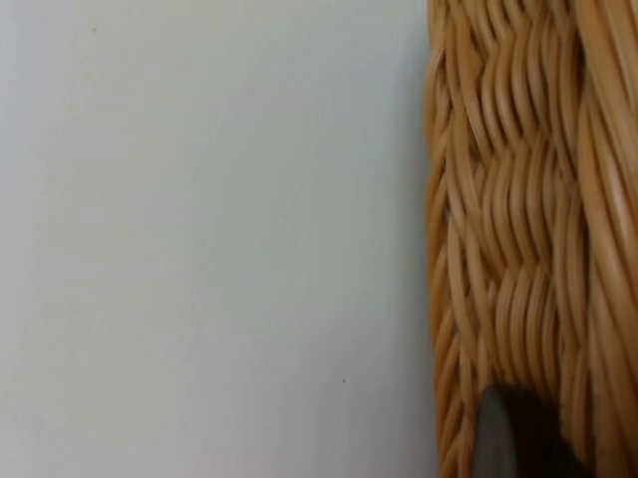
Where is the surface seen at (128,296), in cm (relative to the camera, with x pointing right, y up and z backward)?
(-5.2, -1.2, -16.5)

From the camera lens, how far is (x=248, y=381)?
18.2 centimetres

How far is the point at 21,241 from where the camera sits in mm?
154

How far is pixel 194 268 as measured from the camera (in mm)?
176

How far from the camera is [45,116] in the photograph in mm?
160

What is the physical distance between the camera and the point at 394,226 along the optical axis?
0.217 m

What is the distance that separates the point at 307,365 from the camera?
0.193 metres

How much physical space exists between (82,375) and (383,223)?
109 mm

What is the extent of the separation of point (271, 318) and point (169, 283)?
0.111ft

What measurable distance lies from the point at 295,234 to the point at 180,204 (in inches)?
1.51

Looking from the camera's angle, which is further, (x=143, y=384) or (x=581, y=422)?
(x=143, y=384)

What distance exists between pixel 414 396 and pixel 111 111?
135mm

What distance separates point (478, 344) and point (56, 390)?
104mm

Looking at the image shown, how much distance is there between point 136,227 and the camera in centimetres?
16.8

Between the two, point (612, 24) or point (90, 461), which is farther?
point (90, 461)

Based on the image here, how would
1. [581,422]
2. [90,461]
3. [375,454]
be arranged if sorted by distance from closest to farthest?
[581,422] → [90,461] → [375,454]

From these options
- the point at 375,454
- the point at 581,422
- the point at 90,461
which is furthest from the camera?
the point at 375,454

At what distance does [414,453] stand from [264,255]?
88mm

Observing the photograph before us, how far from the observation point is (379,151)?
0.217 metres

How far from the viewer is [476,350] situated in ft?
0.457

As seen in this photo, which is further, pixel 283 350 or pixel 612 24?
pixel 283 350

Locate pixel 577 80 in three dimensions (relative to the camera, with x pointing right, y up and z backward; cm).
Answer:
(4.5, 3.0, -10.8)

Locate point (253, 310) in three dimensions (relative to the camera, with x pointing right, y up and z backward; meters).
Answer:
(-0.021, -0.018, -0.185)
